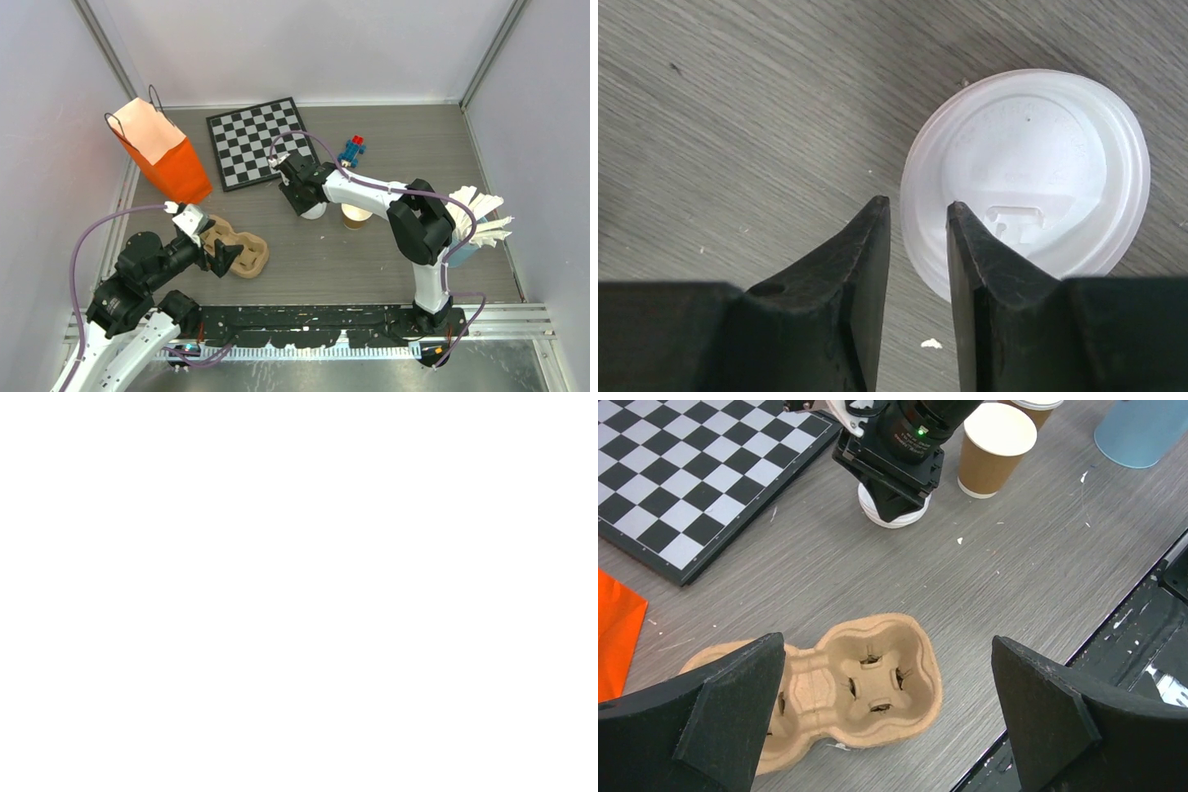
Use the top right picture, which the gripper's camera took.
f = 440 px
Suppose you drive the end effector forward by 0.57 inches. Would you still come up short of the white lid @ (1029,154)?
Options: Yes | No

Yes

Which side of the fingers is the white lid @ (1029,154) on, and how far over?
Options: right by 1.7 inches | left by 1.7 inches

right by 1.7 inches

